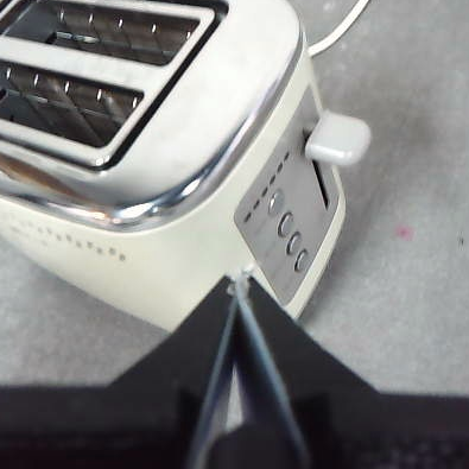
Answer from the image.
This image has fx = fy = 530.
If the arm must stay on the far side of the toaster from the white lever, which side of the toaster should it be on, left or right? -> left
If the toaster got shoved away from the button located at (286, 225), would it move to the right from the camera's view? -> no
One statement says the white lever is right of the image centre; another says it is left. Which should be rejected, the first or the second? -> the second
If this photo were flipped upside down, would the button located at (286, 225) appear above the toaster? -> yes
